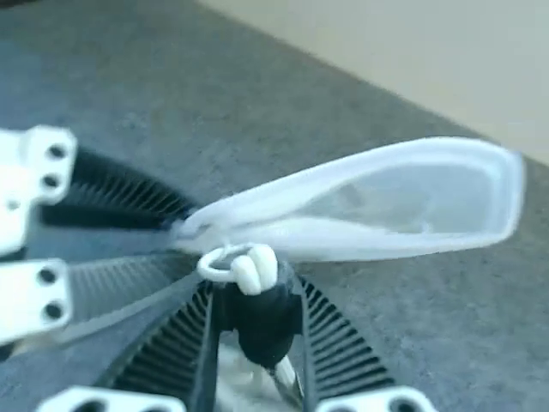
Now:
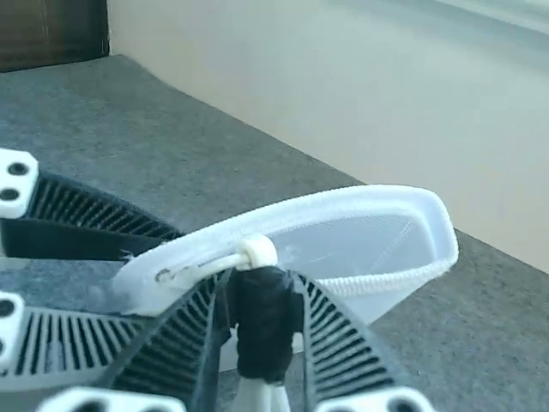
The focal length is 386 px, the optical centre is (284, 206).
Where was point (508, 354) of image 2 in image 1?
out of view
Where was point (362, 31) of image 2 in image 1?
out of view
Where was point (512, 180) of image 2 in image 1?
out of view
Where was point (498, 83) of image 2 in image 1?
out of view
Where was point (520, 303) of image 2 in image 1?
out of view
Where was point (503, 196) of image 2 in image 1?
out of view
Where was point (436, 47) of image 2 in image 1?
out of view
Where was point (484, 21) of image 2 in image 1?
out of view
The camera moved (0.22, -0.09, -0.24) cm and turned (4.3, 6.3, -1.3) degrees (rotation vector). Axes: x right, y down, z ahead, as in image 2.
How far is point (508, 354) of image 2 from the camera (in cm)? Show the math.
Match in image 1: out of view, so can't triangulate
Depth by eye ~ 34.1 cm
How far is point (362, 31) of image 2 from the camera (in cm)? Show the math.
Match in image 1: out of view, so can't triangulate
Depth by eye ~ 46.1 cm
